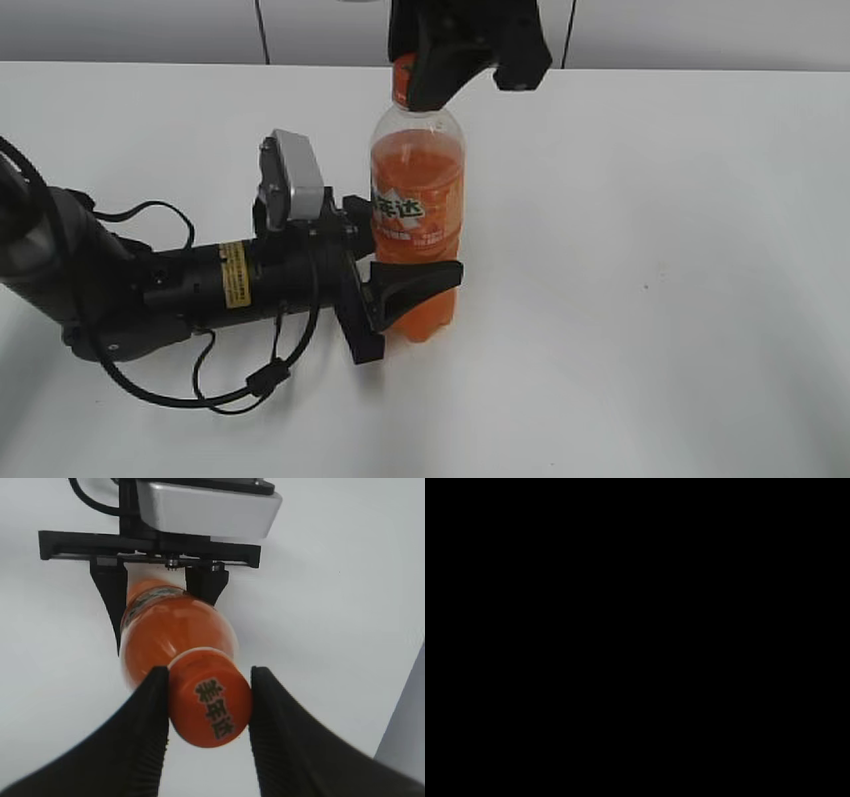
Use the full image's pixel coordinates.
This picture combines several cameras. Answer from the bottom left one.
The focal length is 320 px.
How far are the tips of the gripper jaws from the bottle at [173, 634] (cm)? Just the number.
3
